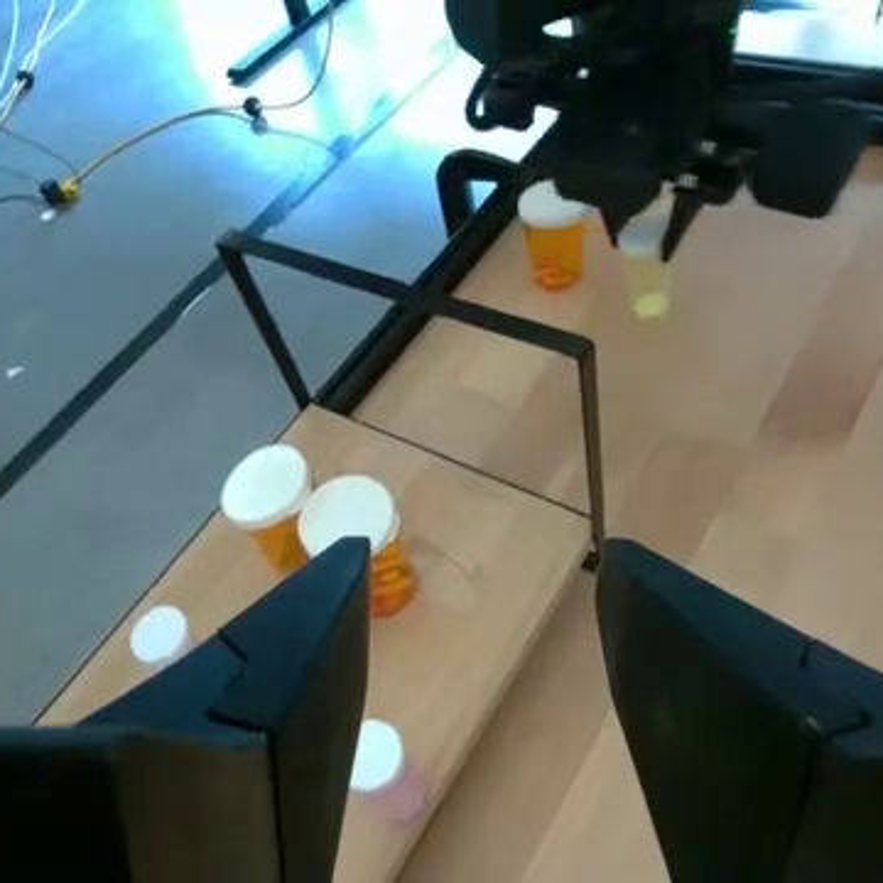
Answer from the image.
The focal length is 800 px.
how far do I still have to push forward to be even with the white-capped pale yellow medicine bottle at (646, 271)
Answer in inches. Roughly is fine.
Roughly 16 in.
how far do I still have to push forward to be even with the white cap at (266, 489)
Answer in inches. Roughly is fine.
Roughly 10 in.
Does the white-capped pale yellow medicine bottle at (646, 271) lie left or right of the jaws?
right
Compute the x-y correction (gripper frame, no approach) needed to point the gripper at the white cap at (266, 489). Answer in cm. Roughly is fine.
Go 8 cm left and 9 cm down.
